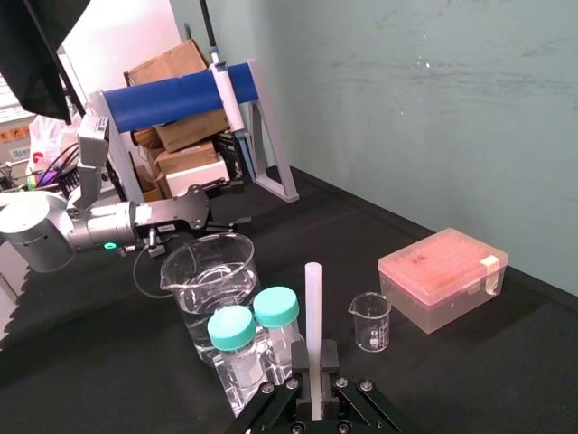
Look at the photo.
Point (454, 286) has a depth from the camera of 36.3 centimetres.
The range from the camera to point (69, 130) is 131.0 centimetres.
Given point (502, 119) and point (401, 119), the farther one from the lens is point (401, 119).
Out of point (305, 169) and point (200, 306), the one further from the camera is point (305, 169).
